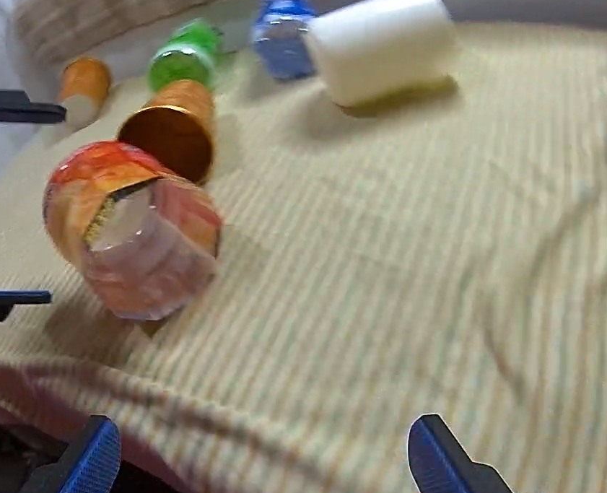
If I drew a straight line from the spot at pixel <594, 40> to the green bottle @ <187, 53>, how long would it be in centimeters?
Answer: roughly 36 cm
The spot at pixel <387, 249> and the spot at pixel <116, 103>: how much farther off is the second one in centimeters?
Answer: Close to 29 cm.
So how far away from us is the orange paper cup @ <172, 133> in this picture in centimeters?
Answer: Somewhere near 32 cm.
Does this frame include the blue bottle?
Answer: yes
